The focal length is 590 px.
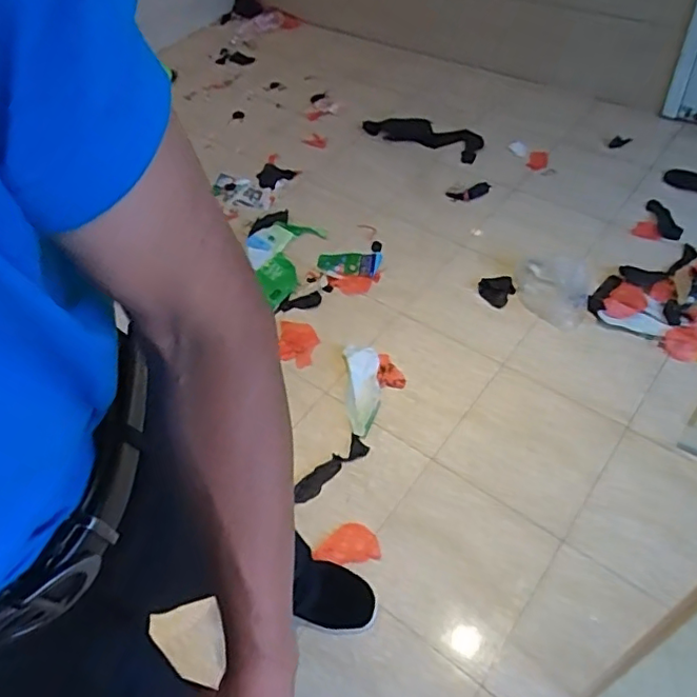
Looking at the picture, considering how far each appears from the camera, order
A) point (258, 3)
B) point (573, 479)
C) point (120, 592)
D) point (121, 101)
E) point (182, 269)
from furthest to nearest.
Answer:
point (258, 3) → point (573, 479) → point (120, 592) → point (182, 269) → point (121, 101)

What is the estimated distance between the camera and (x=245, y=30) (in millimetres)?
2176

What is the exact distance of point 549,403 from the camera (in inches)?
48.76

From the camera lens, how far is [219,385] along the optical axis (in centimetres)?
29.3

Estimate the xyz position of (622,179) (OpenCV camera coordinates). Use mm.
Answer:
(715, -441, 1506)

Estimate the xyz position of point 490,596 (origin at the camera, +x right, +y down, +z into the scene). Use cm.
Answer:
(25.1, 43.7, 104.7)

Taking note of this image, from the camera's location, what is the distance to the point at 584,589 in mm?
1013

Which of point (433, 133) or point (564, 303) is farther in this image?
point (433, 133)

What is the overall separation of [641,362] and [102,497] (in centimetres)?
116.3

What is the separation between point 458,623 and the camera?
1.029 m

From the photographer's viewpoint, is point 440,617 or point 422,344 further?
point 422,344

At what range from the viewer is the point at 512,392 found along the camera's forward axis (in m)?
1.271

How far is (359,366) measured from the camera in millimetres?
1379

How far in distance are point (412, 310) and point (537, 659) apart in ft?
2.601

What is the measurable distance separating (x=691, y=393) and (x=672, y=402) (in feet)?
0.141

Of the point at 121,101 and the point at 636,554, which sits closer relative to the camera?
the point at 121,101

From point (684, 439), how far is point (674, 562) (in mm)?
248

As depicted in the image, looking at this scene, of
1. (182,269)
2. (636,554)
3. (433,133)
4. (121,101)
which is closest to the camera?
(121,101)

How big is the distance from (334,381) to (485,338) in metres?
0.367

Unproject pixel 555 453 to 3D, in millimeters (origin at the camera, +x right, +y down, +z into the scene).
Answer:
(415, 210, 1176)

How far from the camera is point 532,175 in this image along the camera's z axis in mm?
1606

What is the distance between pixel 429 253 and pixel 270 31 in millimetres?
1200

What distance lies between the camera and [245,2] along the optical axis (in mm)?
2171
